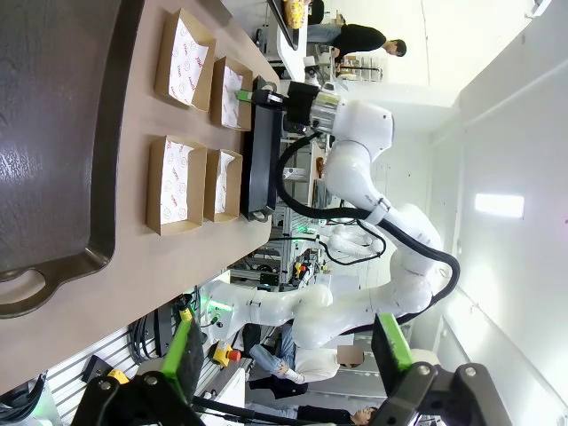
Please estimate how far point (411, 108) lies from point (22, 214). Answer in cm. 496.1 centimetres
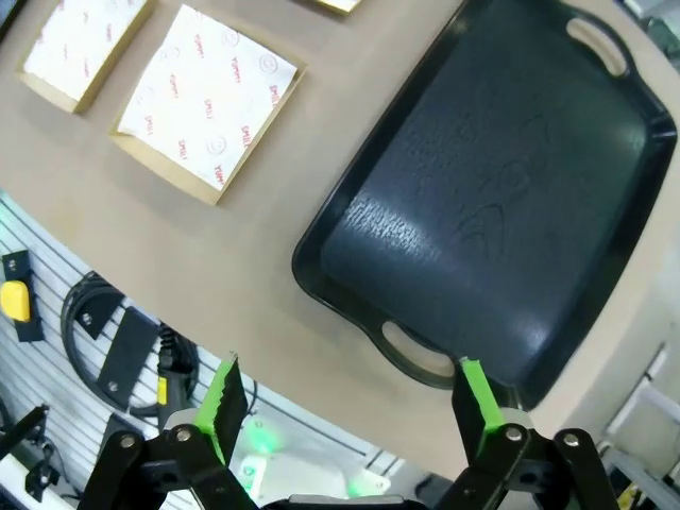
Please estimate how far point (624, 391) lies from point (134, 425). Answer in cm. 116.5 centimetres
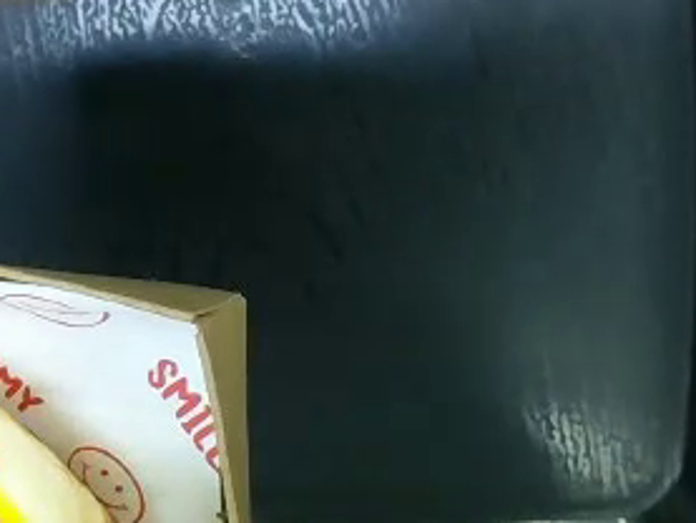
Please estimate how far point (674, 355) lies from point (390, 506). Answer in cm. 10.8 centimetres
